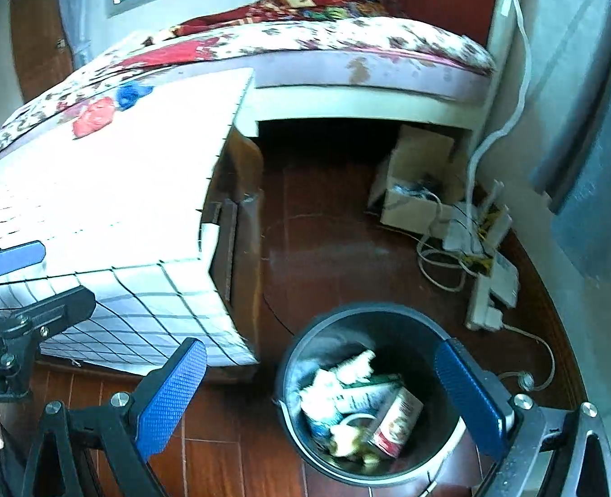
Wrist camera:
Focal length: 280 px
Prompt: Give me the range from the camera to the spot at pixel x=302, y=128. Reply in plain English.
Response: Looks like 112.4 cm.

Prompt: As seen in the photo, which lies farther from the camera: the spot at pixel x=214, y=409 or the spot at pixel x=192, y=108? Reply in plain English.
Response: I think the spot at pixel x=214, y=409.

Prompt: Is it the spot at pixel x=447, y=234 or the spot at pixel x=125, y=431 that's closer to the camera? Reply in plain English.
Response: The spot at pixel x=125, y=431 is the nearer one.

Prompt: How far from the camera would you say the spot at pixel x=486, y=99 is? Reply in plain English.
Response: That's 64.5 cm.

